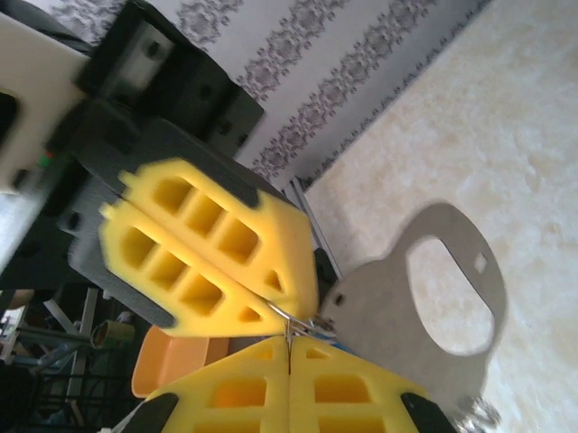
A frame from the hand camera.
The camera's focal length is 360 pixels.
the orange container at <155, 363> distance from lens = 823 millimetres
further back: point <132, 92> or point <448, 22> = Point <448, 22>
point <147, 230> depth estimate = 106 millimetres
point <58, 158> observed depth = 113 millimetres
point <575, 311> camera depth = 351 millimetres
